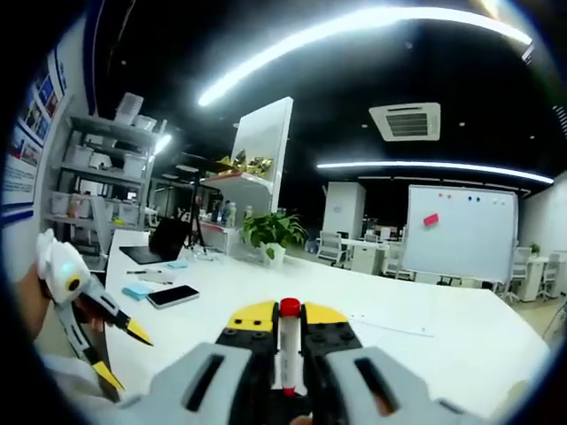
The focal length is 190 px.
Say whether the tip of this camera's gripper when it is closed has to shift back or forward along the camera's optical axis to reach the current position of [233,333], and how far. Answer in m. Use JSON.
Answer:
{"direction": "back", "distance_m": 0.063}

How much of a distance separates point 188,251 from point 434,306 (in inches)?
51.84

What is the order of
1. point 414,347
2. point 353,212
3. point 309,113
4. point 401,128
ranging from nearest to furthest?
point 414,347 < point 401,128 < point 309,113 < point 353,212

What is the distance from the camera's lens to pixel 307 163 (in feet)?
15.773

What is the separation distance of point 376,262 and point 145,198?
355.1 centimetres

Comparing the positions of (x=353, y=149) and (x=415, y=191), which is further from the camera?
(x=353, y=149)

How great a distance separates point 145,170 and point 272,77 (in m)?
1.973

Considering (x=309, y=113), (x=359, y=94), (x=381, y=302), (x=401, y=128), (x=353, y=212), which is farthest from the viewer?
(x=353, y=212)

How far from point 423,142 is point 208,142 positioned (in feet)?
15.144

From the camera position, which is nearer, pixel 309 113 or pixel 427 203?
pixel 427 203

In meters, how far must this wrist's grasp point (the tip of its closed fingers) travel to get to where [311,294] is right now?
0.596

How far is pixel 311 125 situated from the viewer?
9.880 feet

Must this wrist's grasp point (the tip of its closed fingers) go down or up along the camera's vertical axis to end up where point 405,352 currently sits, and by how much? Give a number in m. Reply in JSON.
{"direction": "down", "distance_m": 0.260}

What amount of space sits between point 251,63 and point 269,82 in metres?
0.550

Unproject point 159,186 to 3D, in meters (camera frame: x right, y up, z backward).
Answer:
(-5.110, 1.014, -5.818)

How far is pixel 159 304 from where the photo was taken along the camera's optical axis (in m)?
0.347

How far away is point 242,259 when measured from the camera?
3.526 ft

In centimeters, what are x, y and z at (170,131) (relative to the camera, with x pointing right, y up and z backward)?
(-283.3, 190.0, -338.5)

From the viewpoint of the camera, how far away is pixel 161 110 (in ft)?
8.373

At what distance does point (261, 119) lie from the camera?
161.7 cm

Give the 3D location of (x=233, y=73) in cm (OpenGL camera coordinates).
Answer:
(-68.6, 164.4, -166.2)

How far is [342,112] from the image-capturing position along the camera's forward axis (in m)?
2.456

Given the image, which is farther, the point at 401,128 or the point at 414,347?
the point at 401,128

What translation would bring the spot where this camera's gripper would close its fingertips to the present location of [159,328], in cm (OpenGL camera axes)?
(-29.8, -19.4, -14.0)

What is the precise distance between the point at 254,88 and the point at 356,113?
153.7cm

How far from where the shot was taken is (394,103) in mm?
1716

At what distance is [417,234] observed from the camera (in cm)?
104.8
